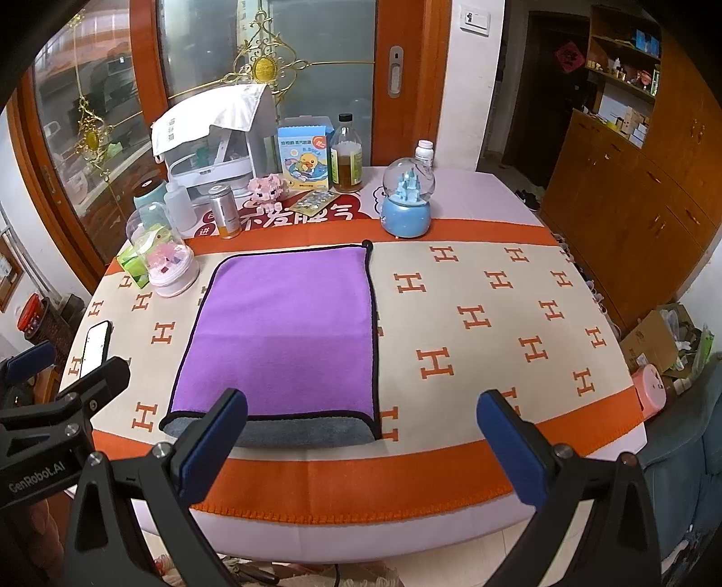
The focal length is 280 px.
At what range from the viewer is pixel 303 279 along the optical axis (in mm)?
450

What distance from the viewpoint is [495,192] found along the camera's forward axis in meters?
0.691

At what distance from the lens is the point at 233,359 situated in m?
0.359

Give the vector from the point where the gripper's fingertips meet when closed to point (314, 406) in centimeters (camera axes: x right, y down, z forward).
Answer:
(-6.0, 8.3, 19.6)

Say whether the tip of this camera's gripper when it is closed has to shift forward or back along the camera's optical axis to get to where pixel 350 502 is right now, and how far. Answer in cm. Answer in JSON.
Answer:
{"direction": "forward", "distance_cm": 12.8}

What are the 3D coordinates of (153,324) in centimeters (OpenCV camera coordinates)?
(-37.7, 2.6, 39.4)

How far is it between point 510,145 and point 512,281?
320.3 cm

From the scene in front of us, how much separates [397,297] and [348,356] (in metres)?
0.131

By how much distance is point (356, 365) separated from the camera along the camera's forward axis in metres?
0.362

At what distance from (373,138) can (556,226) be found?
1.908 metres

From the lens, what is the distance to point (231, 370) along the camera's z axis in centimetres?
34.8

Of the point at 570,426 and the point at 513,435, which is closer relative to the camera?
the point at 513,435

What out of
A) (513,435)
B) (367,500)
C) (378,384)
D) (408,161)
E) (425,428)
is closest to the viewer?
(513,435)

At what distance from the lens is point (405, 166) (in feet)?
1.486

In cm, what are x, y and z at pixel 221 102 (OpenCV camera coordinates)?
(-31.7, -46.8, 43.0)

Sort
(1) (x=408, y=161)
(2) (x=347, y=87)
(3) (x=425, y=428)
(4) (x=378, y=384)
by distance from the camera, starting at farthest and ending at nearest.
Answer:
(2) (x=347, y=87), (1) (x=408, y=161), (4) (x=378, y=384), (3) (x=425, y=428)

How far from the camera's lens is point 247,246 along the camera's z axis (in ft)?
1.686

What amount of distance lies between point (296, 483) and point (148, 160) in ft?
7.169

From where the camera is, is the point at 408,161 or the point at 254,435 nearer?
the point at 254,435

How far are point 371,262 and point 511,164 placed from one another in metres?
3.338

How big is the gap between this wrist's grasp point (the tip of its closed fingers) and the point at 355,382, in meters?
0.225

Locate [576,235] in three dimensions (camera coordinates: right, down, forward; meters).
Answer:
(1.616, -0.564, 1.562)

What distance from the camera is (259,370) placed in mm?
352

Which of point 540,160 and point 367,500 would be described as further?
point 540,160

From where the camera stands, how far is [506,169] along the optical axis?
266.6 centimetres

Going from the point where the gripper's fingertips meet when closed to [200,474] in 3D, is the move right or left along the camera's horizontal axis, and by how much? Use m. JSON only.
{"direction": "left", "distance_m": 0.053}

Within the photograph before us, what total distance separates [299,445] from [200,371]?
18.6 centimetres
